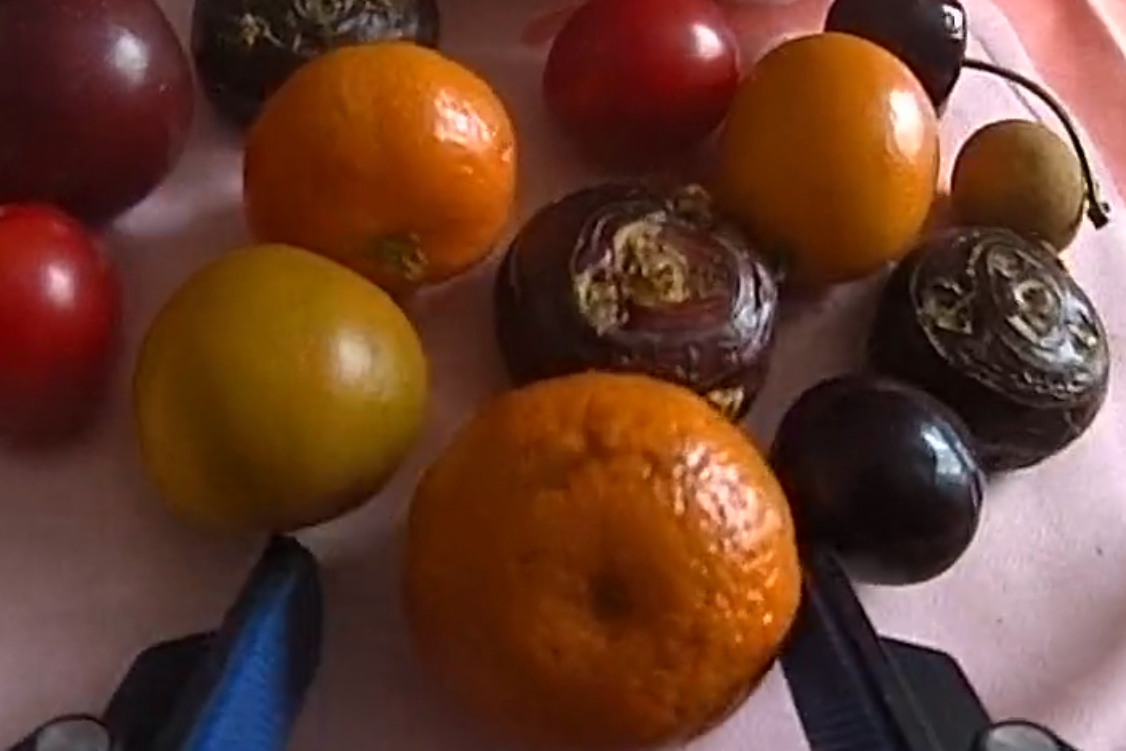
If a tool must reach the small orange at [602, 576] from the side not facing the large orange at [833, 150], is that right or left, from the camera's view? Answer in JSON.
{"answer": "left"}
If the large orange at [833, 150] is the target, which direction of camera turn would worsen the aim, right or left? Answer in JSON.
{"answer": "left"}
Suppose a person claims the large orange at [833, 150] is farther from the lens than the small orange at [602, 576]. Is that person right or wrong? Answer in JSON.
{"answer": "right"}
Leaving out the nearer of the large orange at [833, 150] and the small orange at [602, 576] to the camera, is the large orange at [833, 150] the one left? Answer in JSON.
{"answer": "yes"}
